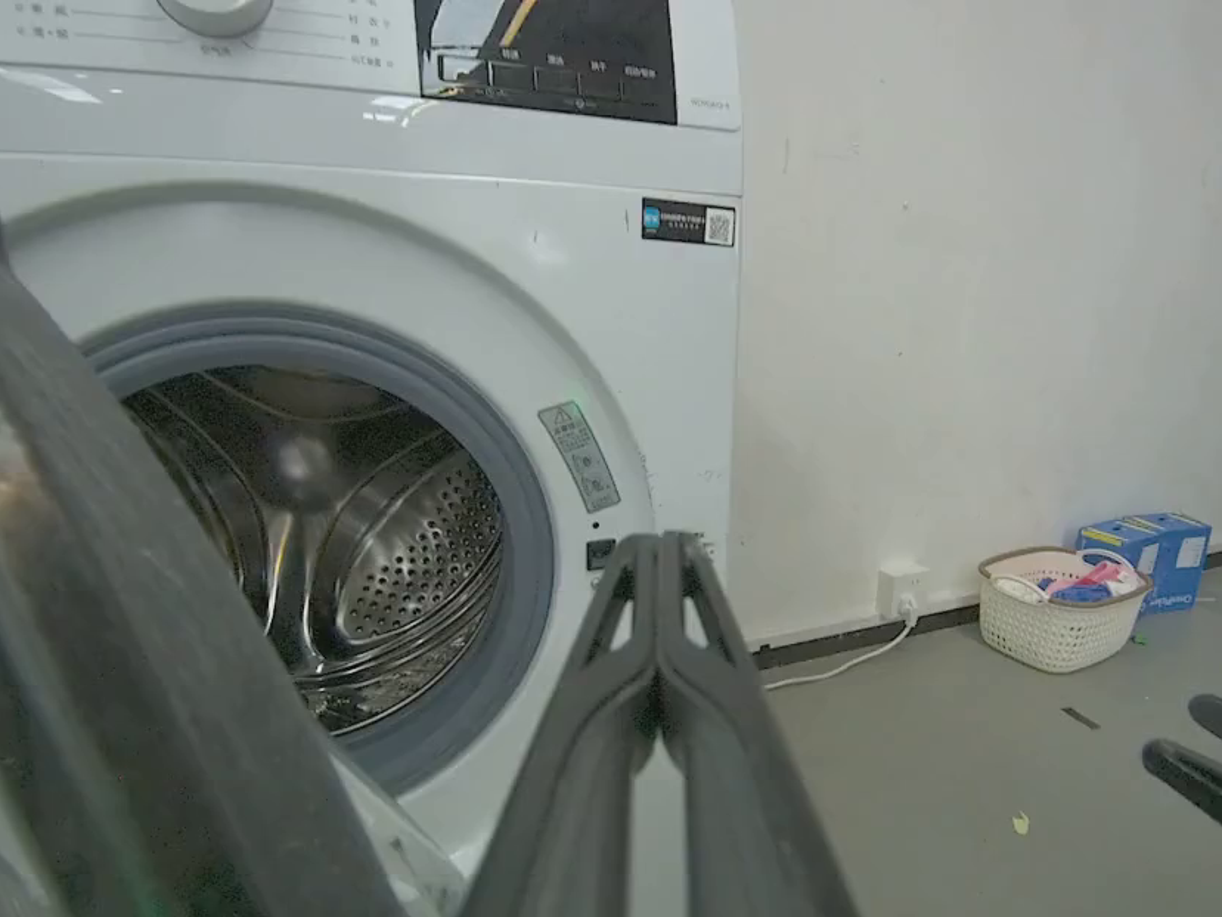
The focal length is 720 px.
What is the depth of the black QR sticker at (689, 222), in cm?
46.0
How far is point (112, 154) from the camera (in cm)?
33.2
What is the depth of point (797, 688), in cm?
123.3
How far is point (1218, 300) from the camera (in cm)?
144.3
